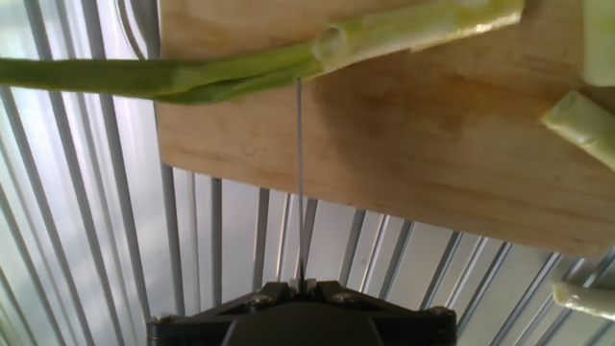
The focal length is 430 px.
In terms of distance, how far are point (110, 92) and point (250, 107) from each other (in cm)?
8.4

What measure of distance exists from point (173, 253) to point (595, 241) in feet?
1.136

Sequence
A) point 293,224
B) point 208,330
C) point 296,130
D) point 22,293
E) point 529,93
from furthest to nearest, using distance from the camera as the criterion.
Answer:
1. point 22,293
2. point 293,224
3. point 296,130
4. point 529,93
5. point 208,330

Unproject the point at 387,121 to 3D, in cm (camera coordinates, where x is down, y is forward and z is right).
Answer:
(-3.1, 28.1, 5.0)

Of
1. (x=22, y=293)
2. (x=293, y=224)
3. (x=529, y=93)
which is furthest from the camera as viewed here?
(x=22, y=293)

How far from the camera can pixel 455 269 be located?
370mm

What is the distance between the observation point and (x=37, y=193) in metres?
0.377

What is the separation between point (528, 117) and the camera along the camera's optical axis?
267 mm

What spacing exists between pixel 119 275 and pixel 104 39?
0.245m

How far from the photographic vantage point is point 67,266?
432mm

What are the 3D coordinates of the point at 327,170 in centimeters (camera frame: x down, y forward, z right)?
(0.1, 31.2, 1.2)

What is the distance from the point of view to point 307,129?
29.3 cm

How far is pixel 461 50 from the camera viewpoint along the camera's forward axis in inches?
9.71

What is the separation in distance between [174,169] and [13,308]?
12.36 inches

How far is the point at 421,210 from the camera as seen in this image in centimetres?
32.4

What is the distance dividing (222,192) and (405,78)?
0.563ft

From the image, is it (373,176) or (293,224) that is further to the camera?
(293,224)

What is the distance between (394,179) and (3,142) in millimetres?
308

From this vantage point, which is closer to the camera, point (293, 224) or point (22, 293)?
point (293, 224)

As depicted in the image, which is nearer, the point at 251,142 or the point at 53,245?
the point at 251,142

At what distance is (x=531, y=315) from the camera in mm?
394

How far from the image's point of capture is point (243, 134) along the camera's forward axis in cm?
30.1

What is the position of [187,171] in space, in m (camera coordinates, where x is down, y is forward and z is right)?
(0.002, 0.341, -0.096)
